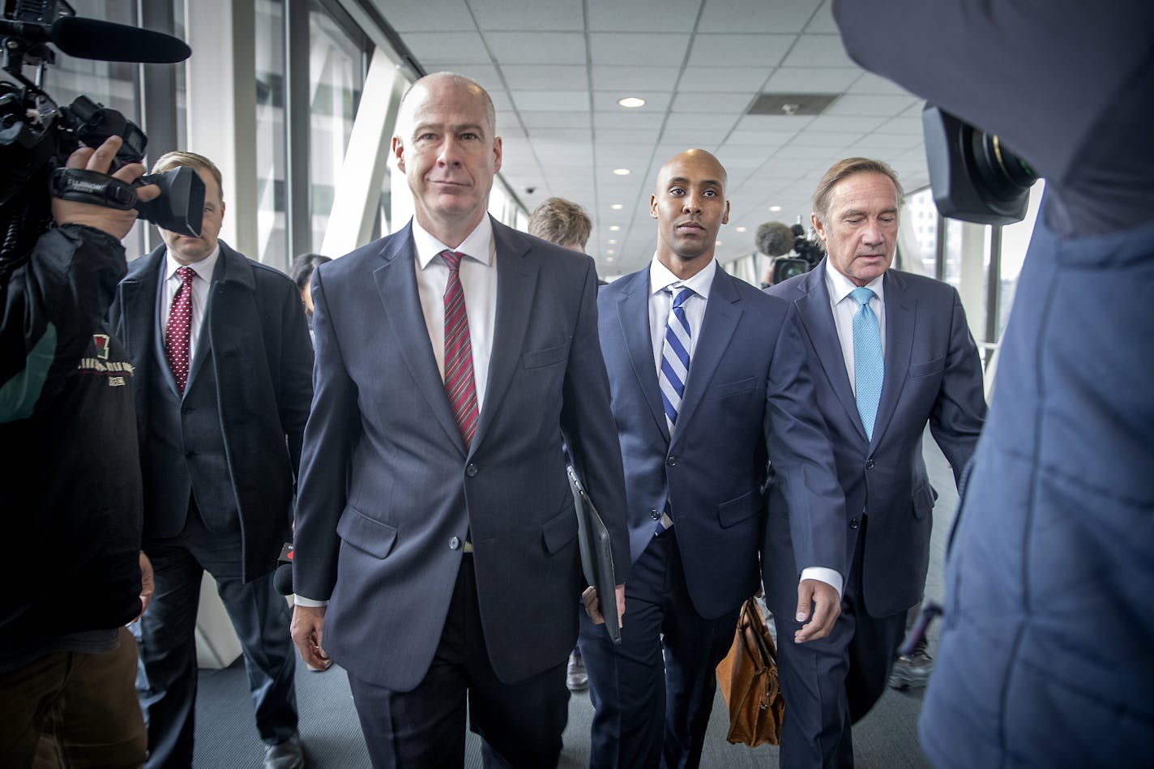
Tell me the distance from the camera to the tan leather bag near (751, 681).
1.8 m
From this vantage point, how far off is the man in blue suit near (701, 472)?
1.8 m
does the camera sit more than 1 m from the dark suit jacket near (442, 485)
yes
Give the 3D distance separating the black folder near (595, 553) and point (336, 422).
0.5 m
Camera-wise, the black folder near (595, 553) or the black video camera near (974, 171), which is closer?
the black video camera
